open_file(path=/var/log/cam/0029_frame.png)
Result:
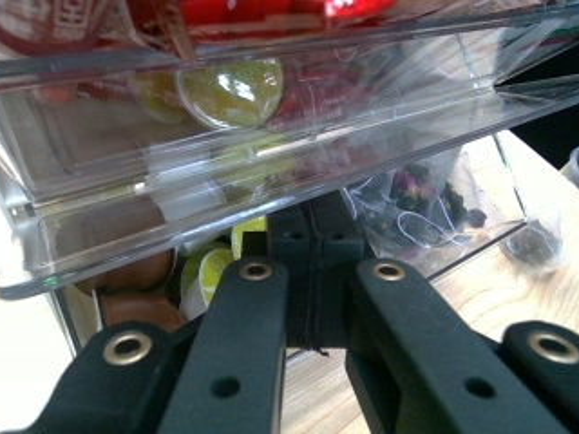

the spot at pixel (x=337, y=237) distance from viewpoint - 91 mm.
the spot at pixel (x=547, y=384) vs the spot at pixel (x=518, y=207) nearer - The spot at pixel (x=547, y=384).
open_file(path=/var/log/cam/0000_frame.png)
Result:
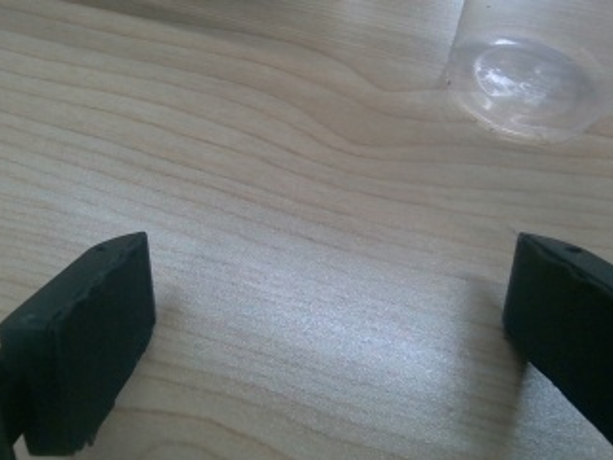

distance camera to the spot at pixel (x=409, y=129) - 131 mm.
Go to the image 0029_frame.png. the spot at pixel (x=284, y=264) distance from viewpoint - 88 mm.
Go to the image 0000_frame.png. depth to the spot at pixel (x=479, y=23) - 124 mm.
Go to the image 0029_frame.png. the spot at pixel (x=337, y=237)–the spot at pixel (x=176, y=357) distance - 44 mm.
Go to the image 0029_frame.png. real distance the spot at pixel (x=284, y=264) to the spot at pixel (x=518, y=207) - 225 mm.
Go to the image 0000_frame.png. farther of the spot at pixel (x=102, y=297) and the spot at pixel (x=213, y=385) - The spot at pixel (x=213, y=385).
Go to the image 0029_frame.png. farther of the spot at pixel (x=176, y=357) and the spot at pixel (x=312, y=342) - The spot at pixel (x=312, y=342).
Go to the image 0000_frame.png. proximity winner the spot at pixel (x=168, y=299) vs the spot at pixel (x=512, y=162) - The spot at pixel (x=168, y=299).
